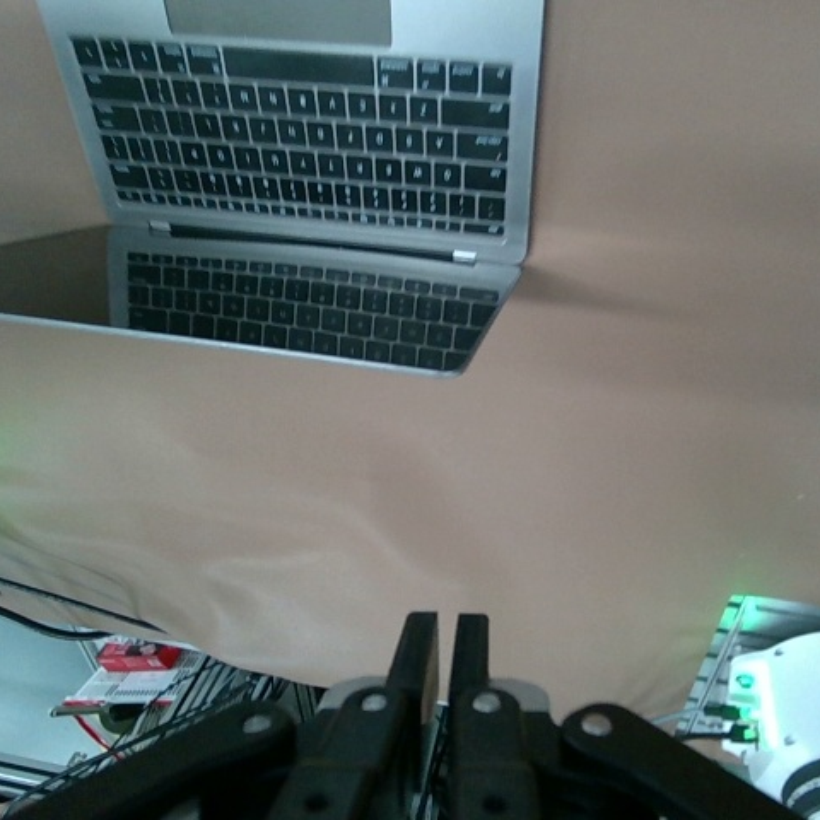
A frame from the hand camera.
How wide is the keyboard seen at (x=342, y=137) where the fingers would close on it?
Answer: 0.101 meters.
